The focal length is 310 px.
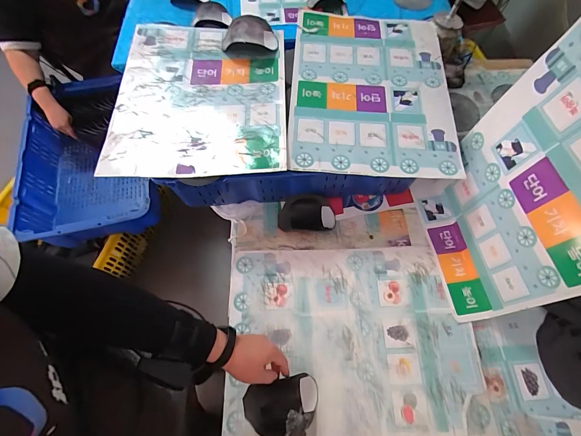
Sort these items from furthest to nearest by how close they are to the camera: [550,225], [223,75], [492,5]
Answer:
[492,5]
[223,75]
[550,225]

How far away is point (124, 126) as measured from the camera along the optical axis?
28.21 inches

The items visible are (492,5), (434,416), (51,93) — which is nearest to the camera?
(434,416)

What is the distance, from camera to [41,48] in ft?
4.061

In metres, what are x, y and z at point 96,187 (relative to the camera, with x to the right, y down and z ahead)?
(-0.746, -0.119, 1.259)

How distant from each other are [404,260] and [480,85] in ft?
2.314

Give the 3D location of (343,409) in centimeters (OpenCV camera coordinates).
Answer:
(10.6, 37.8, 62.3)

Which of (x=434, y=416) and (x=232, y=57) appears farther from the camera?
(x=232, y=57)

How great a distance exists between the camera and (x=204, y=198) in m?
0.783

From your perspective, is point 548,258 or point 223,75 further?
point 223,75

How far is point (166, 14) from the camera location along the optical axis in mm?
1126

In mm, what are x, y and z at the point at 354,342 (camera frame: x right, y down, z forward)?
(138, 266, 669)

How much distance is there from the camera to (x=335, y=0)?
1.149 m

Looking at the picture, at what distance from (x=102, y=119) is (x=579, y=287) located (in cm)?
147.4

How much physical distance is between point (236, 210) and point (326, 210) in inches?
9.05

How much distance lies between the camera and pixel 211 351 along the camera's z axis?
0.500 metres

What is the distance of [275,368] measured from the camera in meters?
0.567

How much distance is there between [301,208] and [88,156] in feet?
3.369

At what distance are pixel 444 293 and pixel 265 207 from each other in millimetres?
478

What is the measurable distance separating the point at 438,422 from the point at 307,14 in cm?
104.5

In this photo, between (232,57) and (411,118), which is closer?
(411,118)

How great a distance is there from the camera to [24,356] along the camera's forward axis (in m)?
0.287

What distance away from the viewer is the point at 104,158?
669mm
